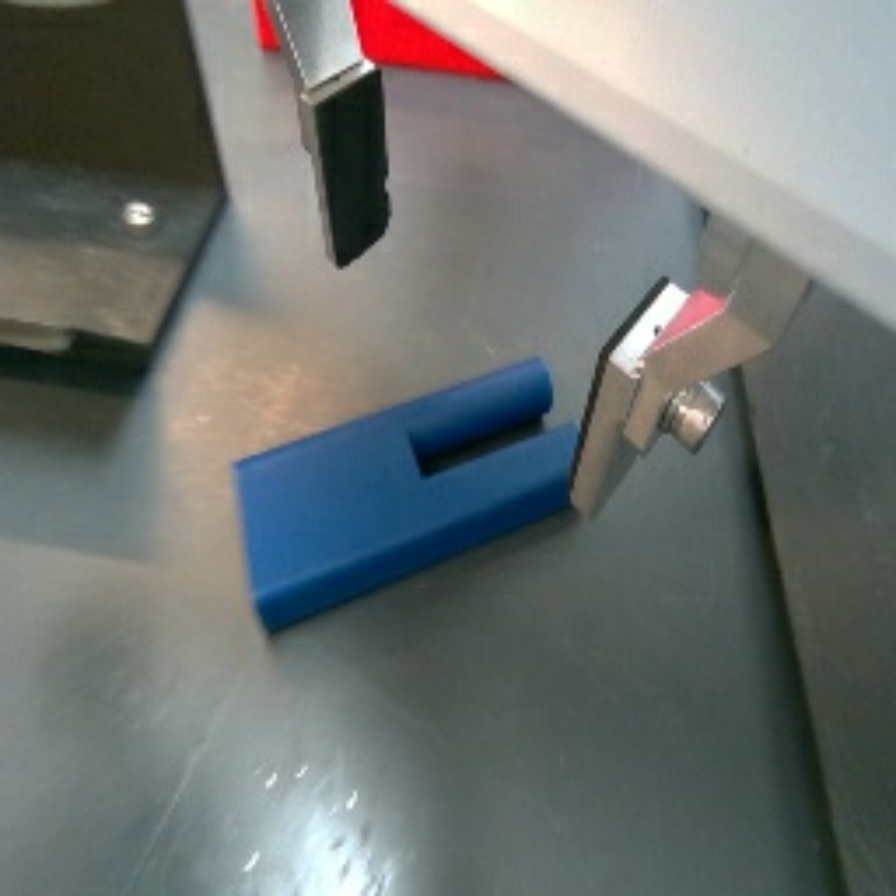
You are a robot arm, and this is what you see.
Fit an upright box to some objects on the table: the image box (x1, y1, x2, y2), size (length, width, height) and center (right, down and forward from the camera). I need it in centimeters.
blue plastic block: [234, 360, 578, 630], [9.7, 3.8, 1.5], [-0.9, 1.0, 16.2] cm

